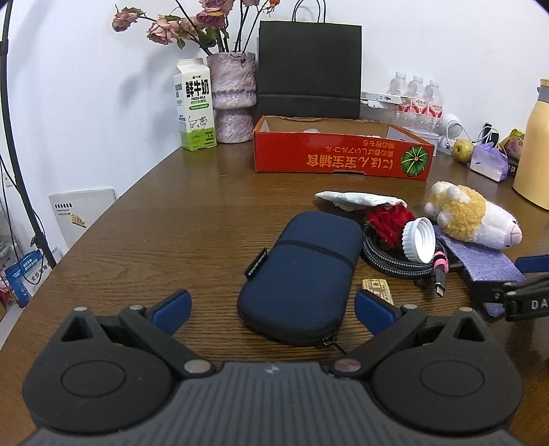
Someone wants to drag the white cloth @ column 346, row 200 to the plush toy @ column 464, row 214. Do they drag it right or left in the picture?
right
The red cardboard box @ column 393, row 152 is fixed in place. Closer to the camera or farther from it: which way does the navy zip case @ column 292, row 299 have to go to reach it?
farther
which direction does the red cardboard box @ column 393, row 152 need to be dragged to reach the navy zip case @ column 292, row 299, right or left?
left
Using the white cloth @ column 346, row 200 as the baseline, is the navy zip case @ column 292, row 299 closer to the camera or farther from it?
closer
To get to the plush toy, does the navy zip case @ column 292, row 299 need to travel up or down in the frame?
up
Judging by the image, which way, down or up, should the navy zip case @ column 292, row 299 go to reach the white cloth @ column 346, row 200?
up
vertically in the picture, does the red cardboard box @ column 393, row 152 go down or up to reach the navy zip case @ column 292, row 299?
down
